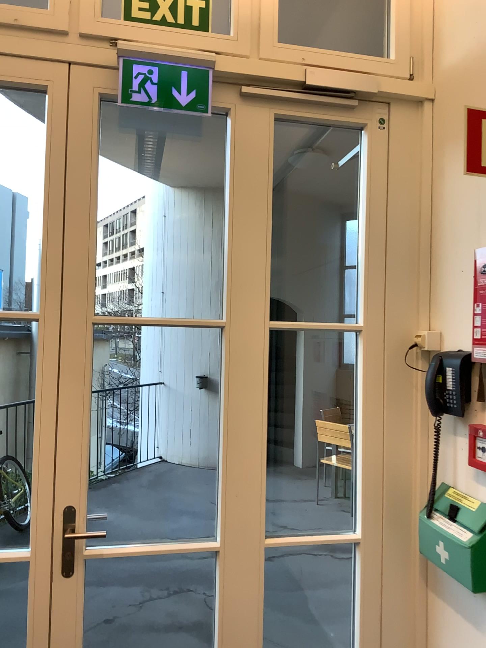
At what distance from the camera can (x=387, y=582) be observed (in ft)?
6.56

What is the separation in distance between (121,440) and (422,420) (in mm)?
2435

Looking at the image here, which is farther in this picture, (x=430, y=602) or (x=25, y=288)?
(x=25, y=288)

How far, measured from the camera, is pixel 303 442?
3.77 metres

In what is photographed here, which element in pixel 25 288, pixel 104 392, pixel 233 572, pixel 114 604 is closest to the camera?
pixel 233 572

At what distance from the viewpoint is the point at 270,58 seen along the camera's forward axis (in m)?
1.93

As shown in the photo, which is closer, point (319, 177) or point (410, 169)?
point (410, 169)

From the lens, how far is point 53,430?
5.86 ft

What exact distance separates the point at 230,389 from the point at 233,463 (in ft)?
0.84

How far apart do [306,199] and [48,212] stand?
2.31 meters

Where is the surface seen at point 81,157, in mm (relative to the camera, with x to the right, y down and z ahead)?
(-541, -538, 1813)

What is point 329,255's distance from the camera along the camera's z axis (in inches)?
126

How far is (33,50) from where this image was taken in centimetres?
178

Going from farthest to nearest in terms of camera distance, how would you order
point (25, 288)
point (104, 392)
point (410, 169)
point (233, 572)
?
point (25, 288) → point (104, 392) → point (410, 169) → point (233, 572)

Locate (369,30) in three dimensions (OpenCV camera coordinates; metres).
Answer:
(0.63, -1.41, 2.65)

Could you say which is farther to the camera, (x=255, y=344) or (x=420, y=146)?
(x=420, y=146)

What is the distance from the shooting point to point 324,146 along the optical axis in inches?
132

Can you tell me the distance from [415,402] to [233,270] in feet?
2.75

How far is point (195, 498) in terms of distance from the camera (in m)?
4.29

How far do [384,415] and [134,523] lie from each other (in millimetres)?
2596

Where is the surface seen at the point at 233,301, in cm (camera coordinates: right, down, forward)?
(-3, -6, 194)

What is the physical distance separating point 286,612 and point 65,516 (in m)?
2.07

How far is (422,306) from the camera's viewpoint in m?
2.01
